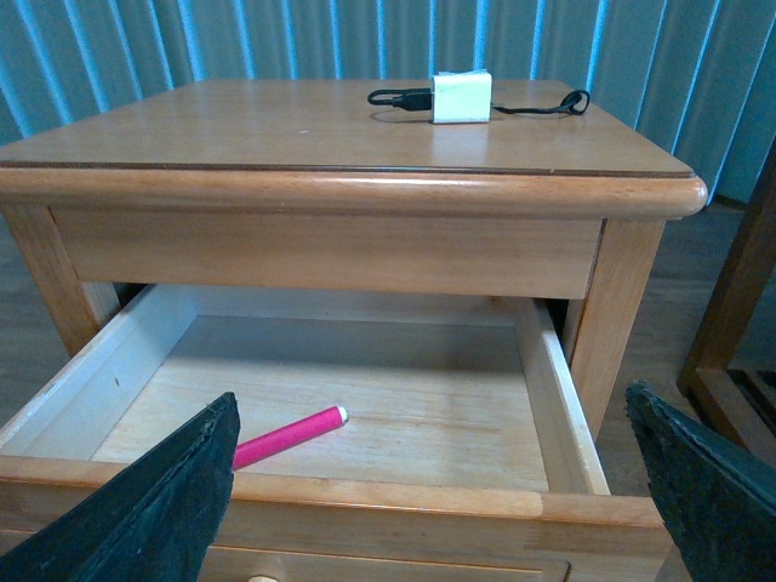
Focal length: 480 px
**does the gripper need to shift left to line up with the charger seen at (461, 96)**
No

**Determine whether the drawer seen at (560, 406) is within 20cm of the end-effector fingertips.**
No

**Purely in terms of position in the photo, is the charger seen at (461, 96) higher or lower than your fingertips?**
Higher

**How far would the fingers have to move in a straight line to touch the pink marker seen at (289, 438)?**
29.1cm

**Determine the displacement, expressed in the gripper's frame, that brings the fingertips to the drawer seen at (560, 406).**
10.5cm right / 15.1cm down / 16.2cm forward

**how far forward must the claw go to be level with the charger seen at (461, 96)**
33.9cm

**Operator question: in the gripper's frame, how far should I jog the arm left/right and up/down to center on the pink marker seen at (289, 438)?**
8.4cm left / 20.6cm down

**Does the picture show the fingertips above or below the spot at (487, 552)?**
Above

